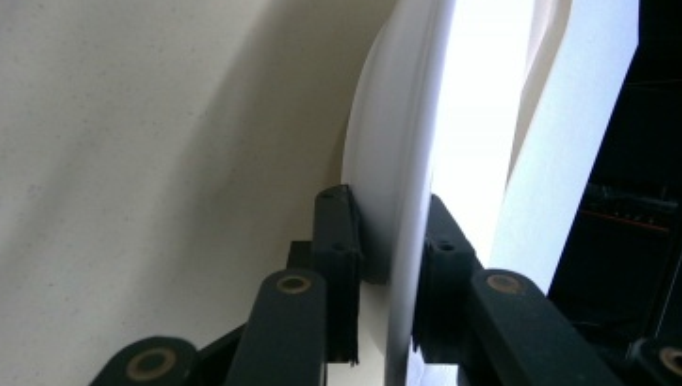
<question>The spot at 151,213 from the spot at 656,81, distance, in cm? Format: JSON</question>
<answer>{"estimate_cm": 137.6}</answer>
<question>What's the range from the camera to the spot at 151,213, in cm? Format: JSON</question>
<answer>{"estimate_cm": 11.3}</answer>
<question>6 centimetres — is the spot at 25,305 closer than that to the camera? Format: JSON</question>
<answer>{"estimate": false}</answer>
